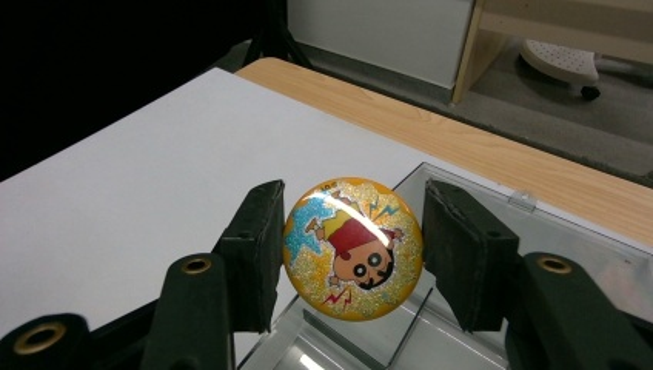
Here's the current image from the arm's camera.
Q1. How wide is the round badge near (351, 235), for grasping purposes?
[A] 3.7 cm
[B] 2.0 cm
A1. A

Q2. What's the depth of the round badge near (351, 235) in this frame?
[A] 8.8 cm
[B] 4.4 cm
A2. A

